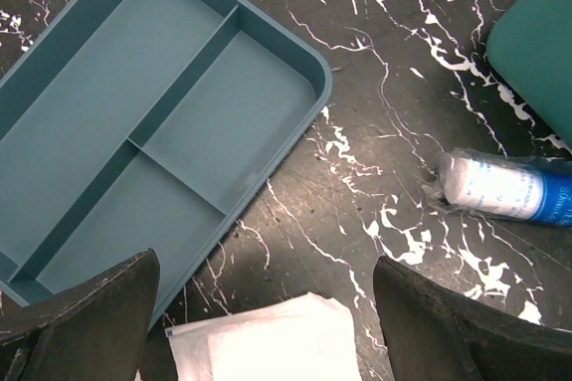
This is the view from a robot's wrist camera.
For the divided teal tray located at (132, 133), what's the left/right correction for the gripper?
That's 77 mm left.
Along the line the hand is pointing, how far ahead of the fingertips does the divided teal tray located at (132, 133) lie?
98 mm more.
